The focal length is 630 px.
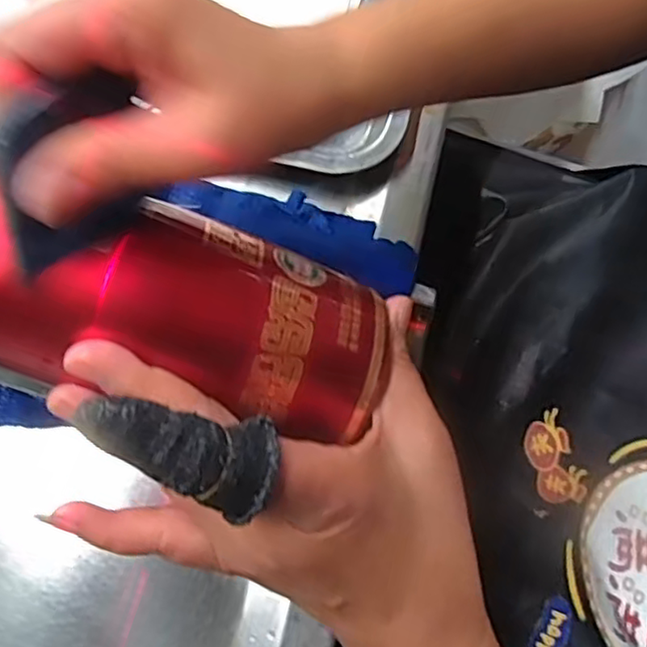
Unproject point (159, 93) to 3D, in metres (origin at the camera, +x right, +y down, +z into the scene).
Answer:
(-0.051, -0.072, 0.183)

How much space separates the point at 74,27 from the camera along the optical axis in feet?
0.534

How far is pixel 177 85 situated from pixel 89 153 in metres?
0.035

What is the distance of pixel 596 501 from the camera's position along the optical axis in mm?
303

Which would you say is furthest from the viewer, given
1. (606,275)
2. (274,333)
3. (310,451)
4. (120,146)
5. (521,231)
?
(521,231)

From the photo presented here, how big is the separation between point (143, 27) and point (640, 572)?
0.265 metres

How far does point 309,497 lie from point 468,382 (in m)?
0.226

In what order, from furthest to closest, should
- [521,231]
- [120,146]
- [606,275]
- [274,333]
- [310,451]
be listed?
[521,231] → [606,275] → [274,333] → [310,451] → [120,146]

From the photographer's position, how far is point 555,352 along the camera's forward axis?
0.369m

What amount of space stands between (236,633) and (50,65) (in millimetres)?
264

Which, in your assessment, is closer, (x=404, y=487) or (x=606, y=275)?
(x=404, y=487)

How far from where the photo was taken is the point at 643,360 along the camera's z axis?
0.911ft

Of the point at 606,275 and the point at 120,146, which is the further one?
the point at 606,275

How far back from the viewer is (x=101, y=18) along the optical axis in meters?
0.164

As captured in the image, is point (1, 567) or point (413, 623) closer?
point (413, 623)

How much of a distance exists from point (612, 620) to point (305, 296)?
173mm

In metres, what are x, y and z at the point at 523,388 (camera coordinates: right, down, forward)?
(0.104, 0.031, 0.371)

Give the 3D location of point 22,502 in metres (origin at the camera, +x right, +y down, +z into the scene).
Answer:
(-0.152, 0.088, 0.312)

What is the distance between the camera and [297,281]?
0.784ft

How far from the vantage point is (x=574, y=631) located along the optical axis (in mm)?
304

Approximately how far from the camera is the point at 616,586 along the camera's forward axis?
0.282 metres

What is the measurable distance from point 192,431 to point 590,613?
206mm

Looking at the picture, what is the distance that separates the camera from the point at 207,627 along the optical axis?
313 millimetres
